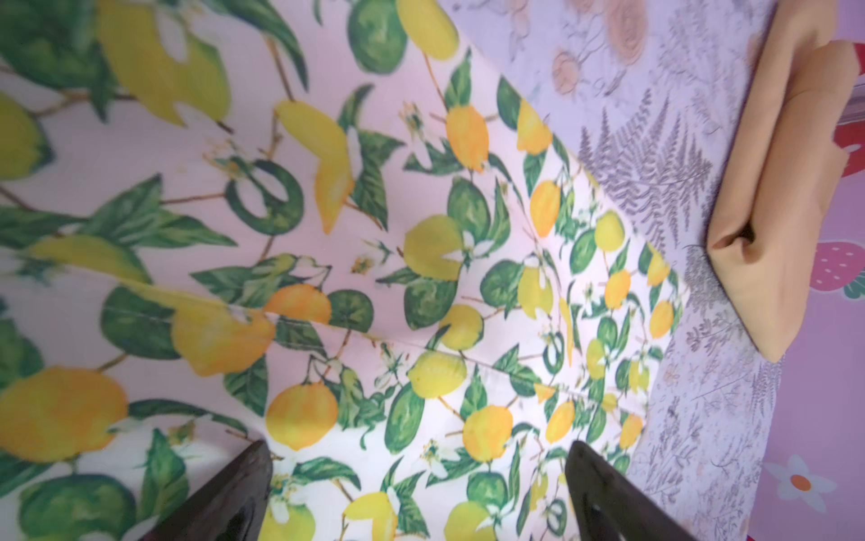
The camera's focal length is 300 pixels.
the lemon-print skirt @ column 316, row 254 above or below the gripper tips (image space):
above
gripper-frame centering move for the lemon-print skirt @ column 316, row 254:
left by 0.033 metres, then up by 0.052 metres
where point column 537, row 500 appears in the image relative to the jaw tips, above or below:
below
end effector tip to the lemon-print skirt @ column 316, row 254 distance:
0.067 metres
